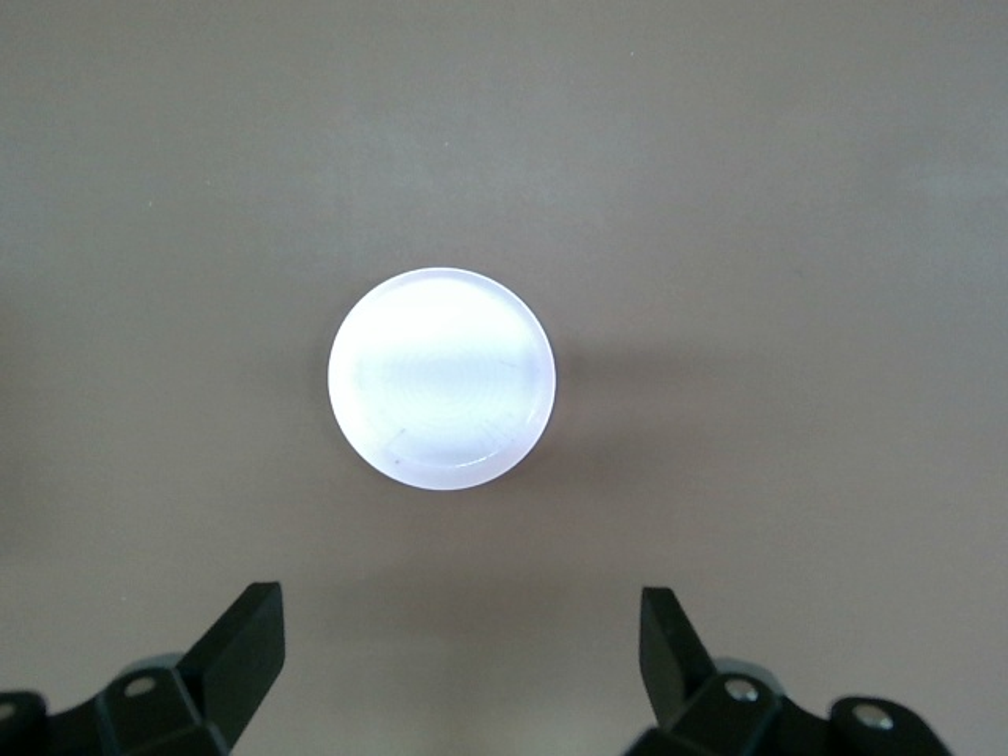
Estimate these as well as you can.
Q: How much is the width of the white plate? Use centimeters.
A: I'd estimate 18.7 centimetres.
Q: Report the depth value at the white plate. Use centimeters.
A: About 51.2 centimetres.
